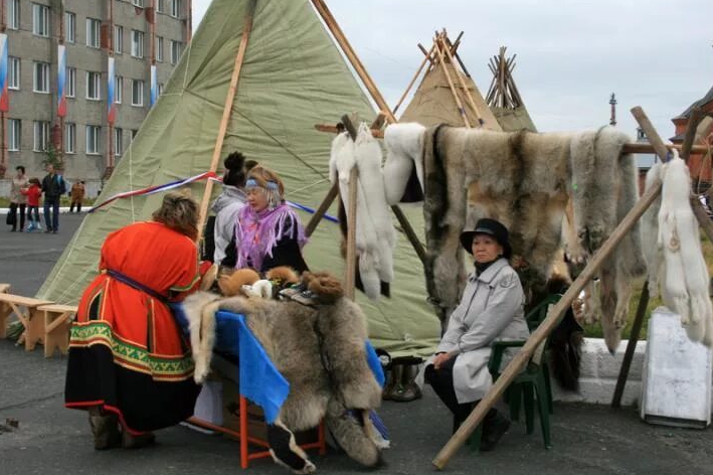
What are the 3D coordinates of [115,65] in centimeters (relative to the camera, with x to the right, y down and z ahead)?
(-1219, -866, 4920)

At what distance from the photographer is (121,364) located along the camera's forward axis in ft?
17.9

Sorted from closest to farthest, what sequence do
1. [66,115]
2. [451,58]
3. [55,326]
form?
[55,326]
[451,58]
[66,115]

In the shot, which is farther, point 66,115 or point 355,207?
point 66,115

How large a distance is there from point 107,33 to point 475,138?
4509cm

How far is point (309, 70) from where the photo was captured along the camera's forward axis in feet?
31.4

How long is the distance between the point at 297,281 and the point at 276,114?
3.74 meters

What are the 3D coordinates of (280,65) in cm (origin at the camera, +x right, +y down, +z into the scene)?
(-74, -167, 948)

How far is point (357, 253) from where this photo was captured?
6.39 metres

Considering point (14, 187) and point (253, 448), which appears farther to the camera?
point (14, 187)

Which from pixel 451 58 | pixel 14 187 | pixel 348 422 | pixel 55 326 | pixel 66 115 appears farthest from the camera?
pixel 66 115

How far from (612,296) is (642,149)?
0.92 m

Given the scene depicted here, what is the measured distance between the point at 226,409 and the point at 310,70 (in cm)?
450

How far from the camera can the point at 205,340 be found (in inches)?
208

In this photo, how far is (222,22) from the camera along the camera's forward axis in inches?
374

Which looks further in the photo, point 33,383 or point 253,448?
point 33,383

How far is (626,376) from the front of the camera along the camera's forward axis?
22.1 ft

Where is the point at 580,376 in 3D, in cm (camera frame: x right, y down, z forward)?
(158, 98, 692)

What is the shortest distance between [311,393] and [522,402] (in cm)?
183

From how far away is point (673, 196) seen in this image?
207 inches

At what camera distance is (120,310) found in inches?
216

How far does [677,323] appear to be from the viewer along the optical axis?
6.47 m

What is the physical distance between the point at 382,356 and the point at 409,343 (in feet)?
5.39
